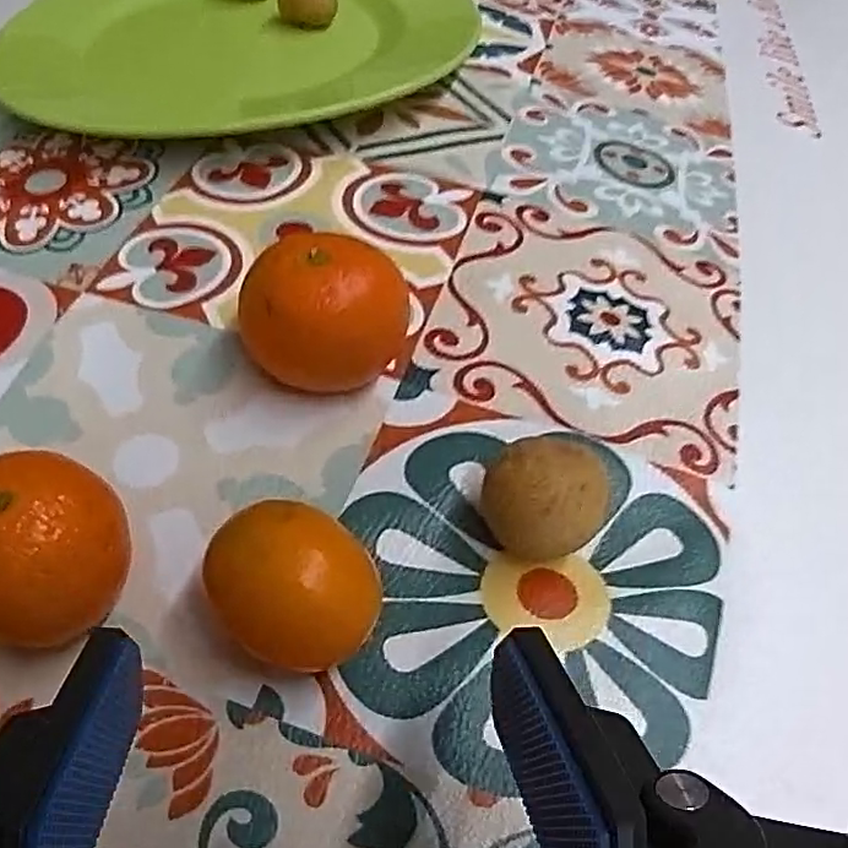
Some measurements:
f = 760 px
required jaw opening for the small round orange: 31 mm
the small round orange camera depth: 133 mm
